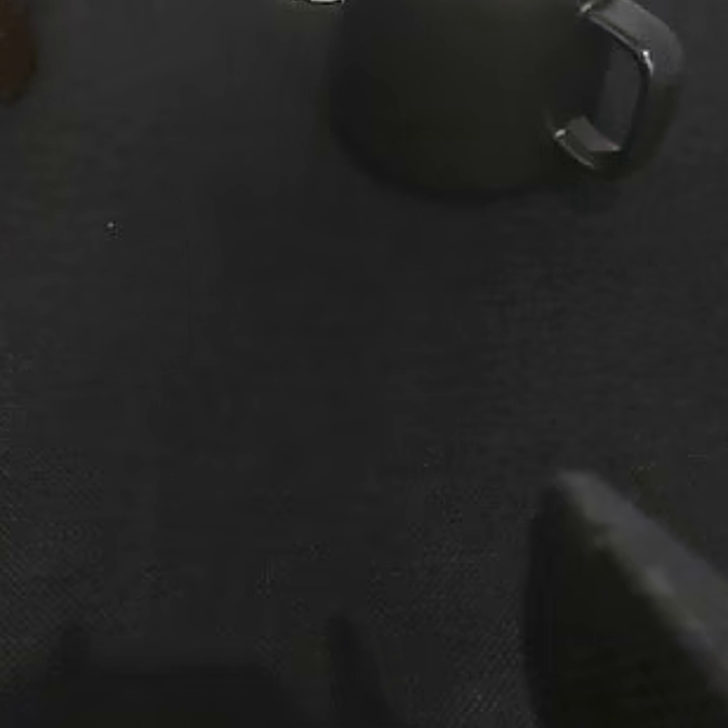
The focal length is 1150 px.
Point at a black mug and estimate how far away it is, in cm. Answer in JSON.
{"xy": [491, 5], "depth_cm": 33.7}
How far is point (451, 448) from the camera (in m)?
0.330
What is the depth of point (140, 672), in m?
0.292
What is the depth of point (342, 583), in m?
0.306
